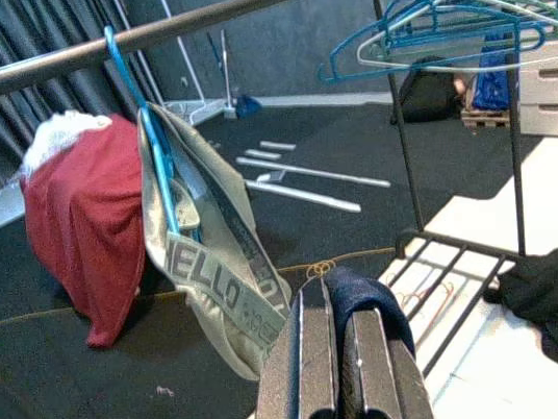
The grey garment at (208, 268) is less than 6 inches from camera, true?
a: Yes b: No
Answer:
b: No
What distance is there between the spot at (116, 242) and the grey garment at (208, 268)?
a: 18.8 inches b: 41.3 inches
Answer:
b: 41.3 inches
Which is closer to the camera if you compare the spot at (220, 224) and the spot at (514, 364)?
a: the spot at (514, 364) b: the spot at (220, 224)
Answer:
b: the spot at (220, 224)
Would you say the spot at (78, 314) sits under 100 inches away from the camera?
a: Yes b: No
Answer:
a: Yes
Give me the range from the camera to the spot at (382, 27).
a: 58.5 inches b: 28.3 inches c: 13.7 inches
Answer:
b: 28.3 inches
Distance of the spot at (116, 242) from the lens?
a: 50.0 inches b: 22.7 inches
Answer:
a: 50.0 inches
